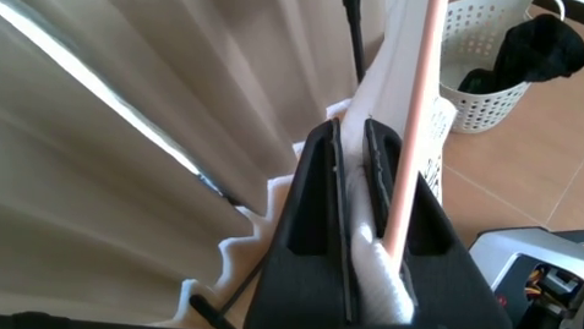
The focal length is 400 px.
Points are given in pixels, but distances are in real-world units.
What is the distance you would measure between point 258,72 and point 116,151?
444mm

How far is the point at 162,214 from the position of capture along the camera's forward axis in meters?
1.101

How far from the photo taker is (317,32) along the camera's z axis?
1193 millimetres

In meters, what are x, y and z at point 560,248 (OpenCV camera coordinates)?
(0.685, 0.217, 0.969)

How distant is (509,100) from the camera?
1.191m

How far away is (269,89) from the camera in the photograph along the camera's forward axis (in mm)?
1205

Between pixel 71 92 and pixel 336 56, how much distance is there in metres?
0.855

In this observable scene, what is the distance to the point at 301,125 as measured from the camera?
4.683 feet

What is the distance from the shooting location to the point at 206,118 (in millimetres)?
1032

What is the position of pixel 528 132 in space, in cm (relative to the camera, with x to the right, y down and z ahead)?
(85.8, -11.5, 138.0)

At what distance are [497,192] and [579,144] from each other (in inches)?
13.31

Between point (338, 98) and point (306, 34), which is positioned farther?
point (338, 98)

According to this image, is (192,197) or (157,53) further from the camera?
(192,197)

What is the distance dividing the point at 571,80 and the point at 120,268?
5.398 feet

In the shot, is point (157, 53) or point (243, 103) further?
point (243, 103)

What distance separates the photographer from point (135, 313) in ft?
4.008

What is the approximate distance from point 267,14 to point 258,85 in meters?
0.241

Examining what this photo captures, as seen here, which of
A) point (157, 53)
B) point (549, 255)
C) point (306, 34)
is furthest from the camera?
point (306, 34)

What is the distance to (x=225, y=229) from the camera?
4.526 feet

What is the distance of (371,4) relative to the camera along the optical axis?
127.8 cm

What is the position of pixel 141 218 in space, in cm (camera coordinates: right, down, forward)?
(-36.7, 13.2, 101.3)

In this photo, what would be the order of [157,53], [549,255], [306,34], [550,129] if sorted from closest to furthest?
[157,53] < [549,255] < [306,34] < [550,129]

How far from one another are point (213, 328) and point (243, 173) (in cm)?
55.2
